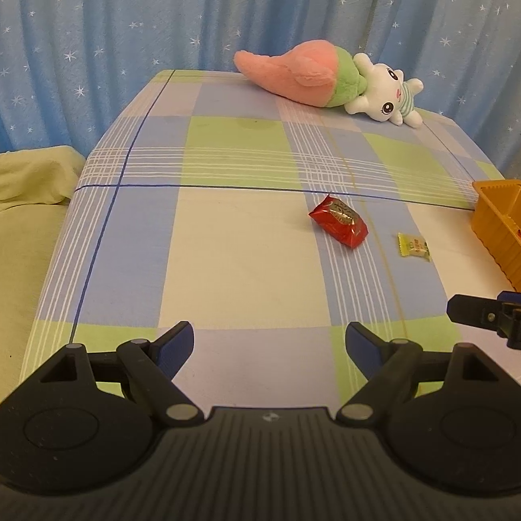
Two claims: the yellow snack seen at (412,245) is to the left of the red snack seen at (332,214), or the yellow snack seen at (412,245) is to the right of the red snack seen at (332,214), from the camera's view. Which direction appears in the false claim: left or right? left
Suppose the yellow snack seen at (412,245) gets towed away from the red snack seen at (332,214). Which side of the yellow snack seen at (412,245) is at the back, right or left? left
